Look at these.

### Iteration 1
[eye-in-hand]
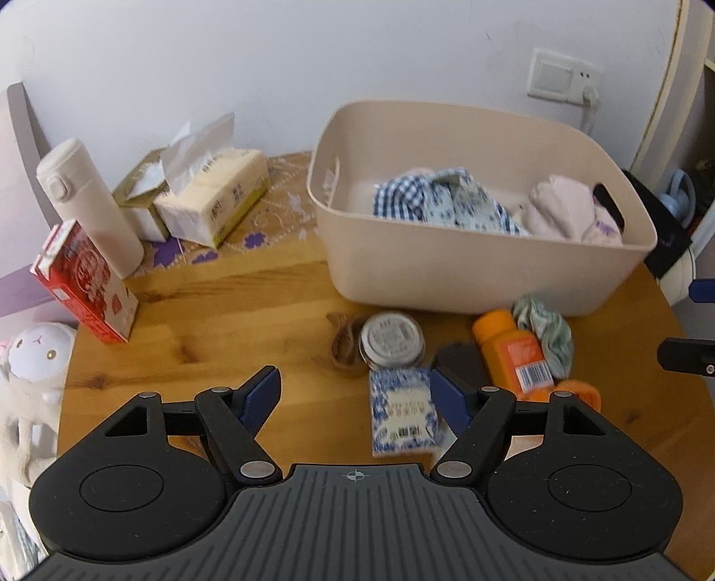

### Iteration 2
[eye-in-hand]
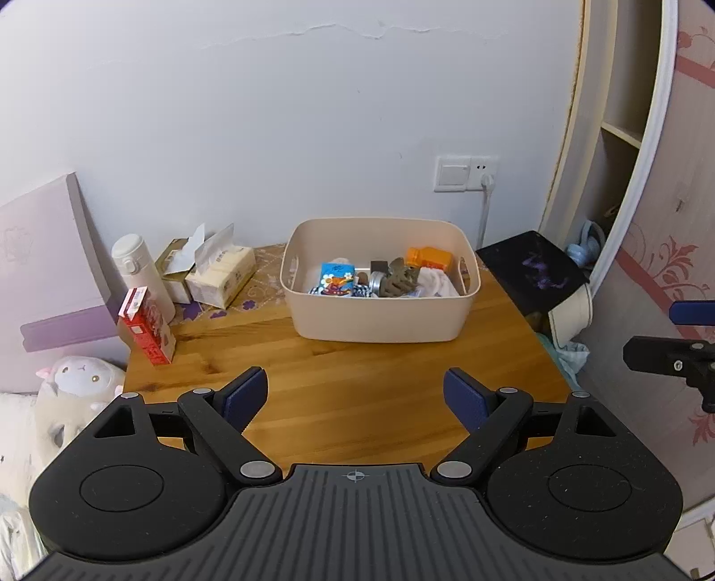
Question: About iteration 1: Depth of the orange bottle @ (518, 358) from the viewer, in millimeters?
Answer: Roughly 213 millimeters.

